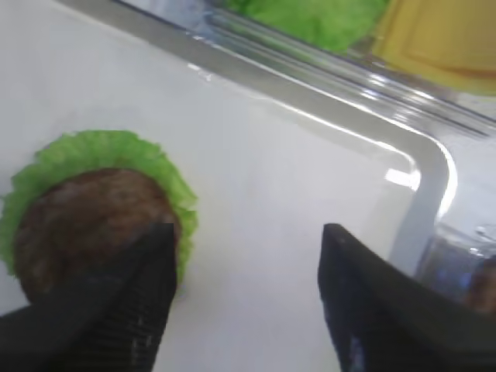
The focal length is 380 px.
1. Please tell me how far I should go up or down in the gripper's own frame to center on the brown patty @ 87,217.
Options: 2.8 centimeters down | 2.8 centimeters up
2.8 centimeters down
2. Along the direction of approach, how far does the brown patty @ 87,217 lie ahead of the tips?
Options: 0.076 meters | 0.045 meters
0.076 meters
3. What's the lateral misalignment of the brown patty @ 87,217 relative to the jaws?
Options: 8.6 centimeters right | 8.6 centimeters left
8.6 centimeters left
